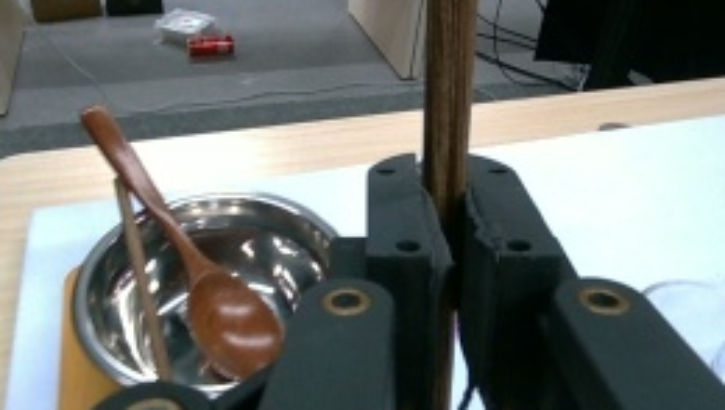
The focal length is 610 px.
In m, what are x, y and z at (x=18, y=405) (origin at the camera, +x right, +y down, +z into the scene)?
(-0.165, 0.096, 0.303)

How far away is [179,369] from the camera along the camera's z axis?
0.311m

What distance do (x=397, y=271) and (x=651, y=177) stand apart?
1.565ft

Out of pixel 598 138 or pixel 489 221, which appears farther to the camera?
pixel 598 138

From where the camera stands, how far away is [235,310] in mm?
321

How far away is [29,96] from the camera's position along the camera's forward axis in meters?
1.697

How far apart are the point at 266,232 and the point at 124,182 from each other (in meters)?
0.082

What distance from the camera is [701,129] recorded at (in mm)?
560

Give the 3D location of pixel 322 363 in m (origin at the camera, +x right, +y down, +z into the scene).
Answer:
(-0.004, 0.016, 0.063)

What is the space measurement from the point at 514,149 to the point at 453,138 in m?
0.430

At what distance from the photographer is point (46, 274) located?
36.4cm

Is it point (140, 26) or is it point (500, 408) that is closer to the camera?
point (500, 408)

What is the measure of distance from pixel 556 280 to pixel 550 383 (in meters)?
0.013

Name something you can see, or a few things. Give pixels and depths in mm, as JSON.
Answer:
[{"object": "dark wooden chopstick", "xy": [453, 20], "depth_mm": 86}, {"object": "brown spoon", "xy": [213, 299], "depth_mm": 322}, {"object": "steel bowl", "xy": [280, 232], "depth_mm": 353}]

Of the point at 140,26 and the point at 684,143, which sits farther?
the point at 140,26

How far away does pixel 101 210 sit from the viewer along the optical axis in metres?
0.409

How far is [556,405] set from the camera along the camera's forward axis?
77 mm

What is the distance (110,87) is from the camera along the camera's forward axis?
1773 millimetres
